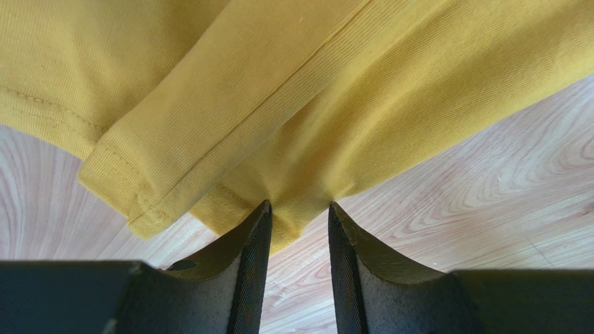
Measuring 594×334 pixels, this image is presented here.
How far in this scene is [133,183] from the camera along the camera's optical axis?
0.373ft

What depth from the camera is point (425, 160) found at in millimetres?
136

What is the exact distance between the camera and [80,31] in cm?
9.3

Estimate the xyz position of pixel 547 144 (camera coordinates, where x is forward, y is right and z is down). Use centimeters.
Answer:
(12.7, 10.5, -1.1)

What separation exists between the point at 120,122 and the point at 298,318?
0.26m

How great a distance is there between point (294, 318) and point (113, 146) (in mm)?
253

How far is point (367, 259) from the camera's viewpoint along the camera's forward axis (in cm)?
7.9

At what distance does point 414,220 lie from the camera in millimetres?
170

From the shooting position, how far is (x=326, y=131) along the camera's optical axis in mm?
122

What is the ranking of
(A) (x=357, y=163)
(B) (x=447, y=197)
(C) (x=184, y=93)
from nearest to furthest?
(C) (x=184, y=93) → (A) (x=357, y=163) → (B) (x=447, y=197)

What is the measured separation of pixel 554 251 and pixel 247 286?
213mm

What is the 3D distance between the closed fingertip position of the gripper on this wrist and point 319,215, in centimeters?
2.4

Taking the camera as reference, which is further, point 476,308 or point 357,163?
point 357,163

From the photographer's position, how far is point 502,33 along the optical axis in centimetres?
9.1

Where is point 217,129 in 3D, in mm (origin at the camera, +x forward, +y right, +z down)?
(103, -29, -14)

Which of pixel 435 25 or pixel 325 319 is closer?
pixel 435 25

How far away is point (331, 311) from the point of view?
28.1 cm

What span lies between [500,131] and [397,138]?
0.144ft

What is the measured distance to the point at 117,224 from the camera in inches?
7.15

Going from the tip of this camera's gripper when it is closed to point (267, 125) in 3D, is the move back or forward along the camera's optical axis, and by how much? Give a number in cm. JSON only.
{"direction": "back", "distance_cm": 4.4}

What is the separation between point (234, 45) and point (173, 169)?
4.9 centimetres

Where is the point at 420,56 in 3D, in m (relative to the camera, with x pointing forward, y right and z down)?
(0.098, 0.039, -0.037)

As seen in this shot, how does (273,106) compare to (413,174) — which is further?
(413,174)

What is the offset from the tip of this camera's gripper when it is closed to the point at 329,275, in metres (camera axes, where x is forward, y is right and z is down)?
(0.075, 0.022, 0.060)

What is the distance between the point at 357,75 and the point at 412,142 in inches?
1.41

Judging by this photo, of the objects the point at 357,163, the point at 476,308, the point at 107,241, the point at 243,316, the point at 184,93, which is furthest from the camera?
the point at 107,241

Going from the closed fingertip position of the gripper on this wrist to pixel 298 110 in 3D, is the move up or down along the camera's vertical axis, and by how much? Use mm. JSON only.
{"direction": "up", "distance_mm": 40}
